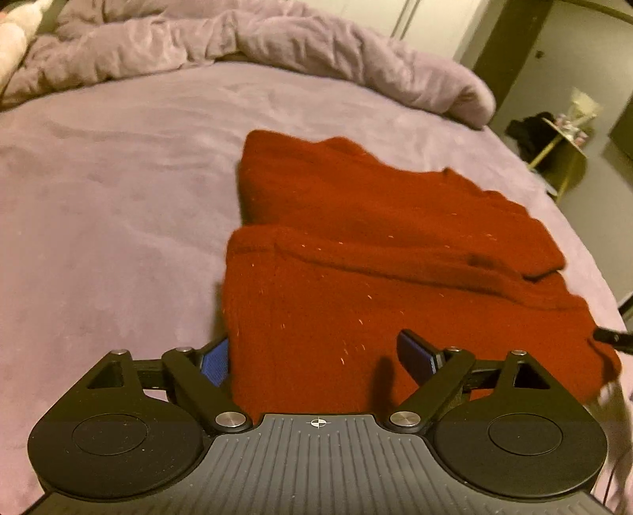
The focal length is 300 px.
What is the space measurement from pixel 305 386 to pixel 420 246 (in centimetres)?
17.0

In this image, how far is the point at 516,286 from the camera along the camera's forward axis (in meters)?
0.227

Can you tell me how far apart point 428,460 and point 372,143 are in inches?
18.85

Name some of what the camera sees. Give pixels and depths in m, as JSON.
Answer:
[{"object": "purple bed sheet", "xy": [99, 197], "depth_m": 0.227}, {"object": "dark red knitted garment", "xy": [356, 246], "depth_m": 0.212}]

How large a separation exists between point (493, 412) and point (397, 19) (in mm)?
2207

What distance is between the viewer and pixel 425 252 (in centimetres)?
22.3

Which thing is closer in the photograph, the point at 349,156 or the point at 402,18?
the point at 349,156

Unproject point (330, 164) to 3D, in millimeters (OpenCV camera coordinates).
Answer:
(15, -100, 295)

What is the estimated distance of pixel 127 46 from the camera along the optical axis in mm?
391

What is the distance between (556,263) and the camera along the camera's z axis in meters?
0.320

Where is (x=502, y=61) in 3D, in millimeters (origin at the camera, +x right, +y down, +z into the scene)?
(2142, -2290, 2304)

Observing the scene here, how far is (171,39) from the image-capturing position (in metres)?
0.488

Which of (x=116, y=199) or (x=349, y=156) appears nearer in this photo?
(x=116, y=199)

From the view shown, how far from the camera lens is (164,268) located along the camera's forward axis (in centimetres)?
20.6

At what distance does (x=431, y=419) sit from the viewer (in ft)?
0.204

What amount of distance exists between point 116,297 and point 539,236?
51.4 centimetres

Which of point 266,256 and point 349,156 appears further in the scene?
point 349,156

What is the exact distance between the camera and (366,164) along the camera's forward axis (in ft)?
1.078
